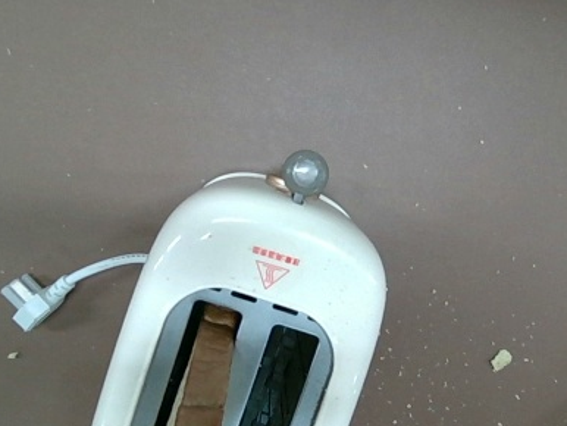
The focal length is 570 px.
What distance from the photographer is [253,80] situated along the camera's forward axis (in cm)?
42.9

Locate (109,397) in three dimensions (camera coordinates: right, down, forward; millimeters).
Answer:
(-88, 93, 288)

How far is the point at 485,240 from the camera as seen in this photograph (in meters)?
0.446

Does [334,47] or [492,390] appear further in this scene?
[492,390]

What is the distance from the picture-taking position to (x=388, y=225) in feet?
1.453

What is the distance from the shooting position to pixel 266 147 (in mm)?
435

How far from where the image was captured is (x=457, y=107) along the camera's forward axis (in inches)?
17.13

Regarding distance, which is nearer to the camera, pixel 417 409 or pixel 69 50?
pixel 69 50

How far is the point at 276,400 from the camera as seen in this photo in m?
0.303

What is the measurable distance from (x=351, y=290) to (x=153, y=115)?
226mm

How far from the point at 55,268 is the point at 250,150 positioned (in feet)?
0.571

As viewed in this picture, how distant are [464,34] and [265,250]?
261 millimetres

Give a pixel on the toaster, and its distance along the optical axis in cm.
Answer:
(269, 268), 27.9 cm

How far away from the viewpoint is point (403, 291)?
0.448 meters

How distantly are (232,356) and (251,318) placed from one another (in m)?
0.022

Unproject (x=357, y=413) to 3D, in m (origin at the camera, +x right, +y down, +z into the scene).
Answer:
(0.061, 0.164, 0.457)

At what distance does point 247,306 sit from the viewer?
0.285 m
